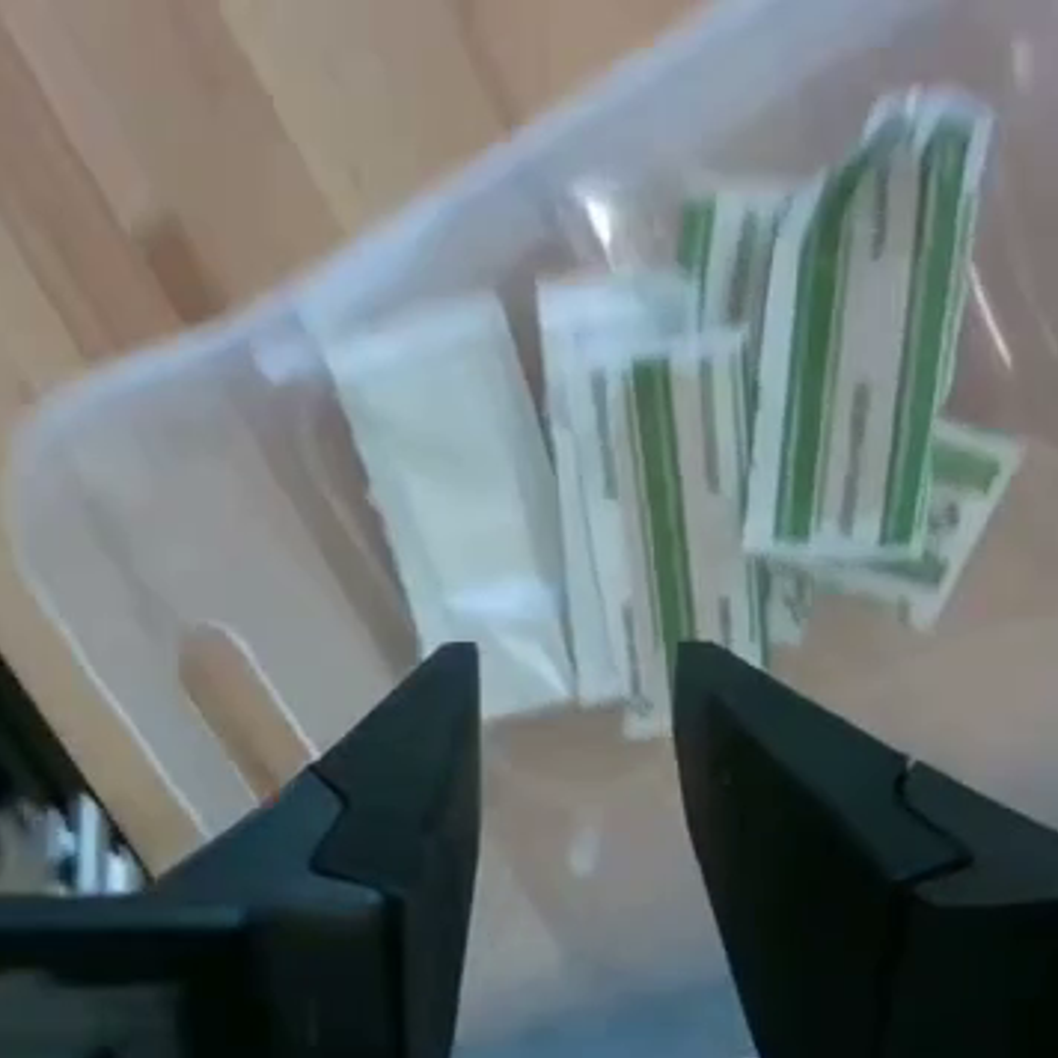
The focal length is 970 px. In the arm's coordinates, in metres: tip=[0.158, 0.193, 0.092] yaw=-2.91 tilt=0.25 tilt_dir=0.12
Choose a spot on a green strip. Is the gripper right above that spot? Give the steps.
Green strip: pixel (652, 411)
Spot straight below the gripper: (673, 480)
Offset right in the image ≈ -0.005 m
Offset up in the image ≈ 0.014 m
Image right, in the arm's axes = (cos(yaw), sin(yaw)) = (cos(-2.91), sin(-2.91)) = (-0.973, -0.230)
Image up, in the arm's axes = (-sin(yaw), cos(yaw)) = (0.230, -0.973)
Move = offset right * image right + offset up * image up = -0.005 * (-0.973, -0.230) + 0.014 * (0.230, -0.973) = (0.008, -0.012) m
Goal = tip + move = (0.158, 0.193) + (0.008, -0.012) = (0.166, 0.181) m
Distance to move = sqrt(0.008^2 + (-0.012)^2) = 0.014 m
Lined up (within 0.02 m)? 0.014 < 0.02, so yes
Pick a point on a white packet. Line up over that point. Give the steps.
White packet: pixel (435, 399)
Spot straight below the gripper: (673, 480)
Offset right in the image ≈ -0.050 m
Offset up in the image ≈ 0.013 m
Image right, in the arm's axes = (cos(yaw), sin(yaw)) = (cos(-2.91), sin(-2.91)) = (-0.973, -0.230)
Image up, in the arm's axes = (-sin(yaw), cos(yaw)) = (0.230, -0.973)
Move = offset right * image right + offset up * image up = -0.050 * (-0.973, -0.230) + 0.013 * (0.230, -0.973) = (0.052, -0.001) m
Goal = tip + move = (0.158, 0.193) + (0.052, -0.001) = (0.210, 0.192) m
Distance to move = sqrt(0.052^2 + (-0.001)^2) = 0.052 m
Lined up before the move (within 0.02 m)? 0.052 >= 0.02, so no
